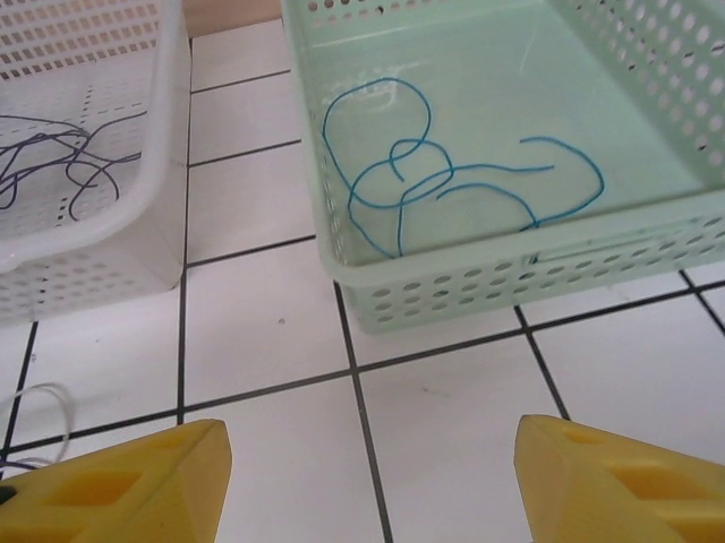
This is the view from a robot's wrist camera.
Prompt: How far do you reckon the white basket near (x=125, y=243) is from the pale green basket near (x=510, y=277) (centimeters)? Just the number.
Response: 19.3

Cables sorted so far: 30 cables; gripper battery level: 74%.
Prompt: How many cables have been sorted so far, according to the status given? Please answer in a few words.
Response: 30 cables.

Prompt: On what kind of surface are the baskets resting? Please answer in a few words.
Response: White tiles with dark grout lines.

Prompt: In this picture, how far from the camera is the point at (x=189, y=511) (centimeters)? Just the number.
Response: 7.5

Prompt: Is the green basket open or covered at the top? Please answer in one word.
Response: Open

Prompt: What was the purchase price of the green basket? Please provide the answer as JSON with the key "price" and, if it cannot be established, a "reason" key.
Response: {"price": null, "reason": "The purchase price cannot be determined from the photo."}

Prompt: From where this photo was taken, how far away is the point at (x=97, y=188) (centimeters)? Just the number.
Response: 34.9

